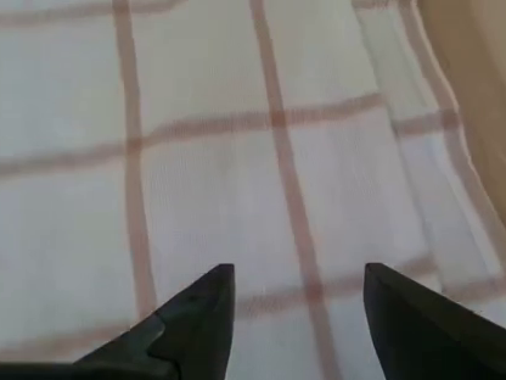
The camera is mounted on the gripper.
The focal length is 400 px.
The lateral move that lines the hand up with the cloth seen at x=127, y=144 is 6.5 centimetres left.
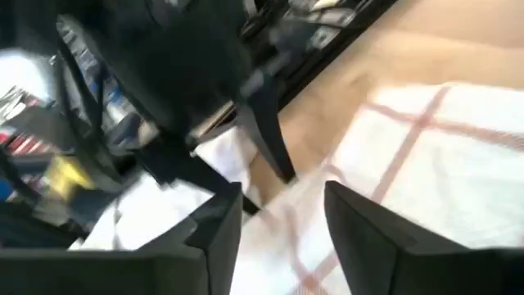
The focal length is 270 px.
The lateral move that lines the hand up with the cloth seen at x=428, y=156 is 8.8 centimetres right.
